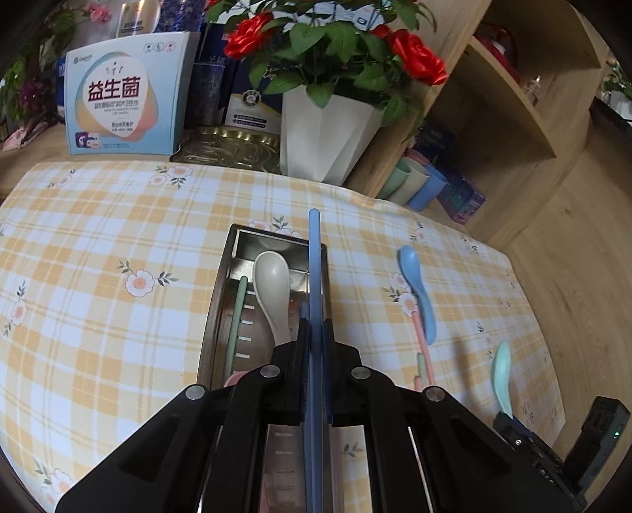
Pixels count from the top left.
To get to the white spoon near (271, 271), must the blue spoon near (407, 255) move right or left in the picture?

left

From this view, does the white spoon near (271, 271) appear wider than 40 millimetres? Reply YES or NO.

NO.

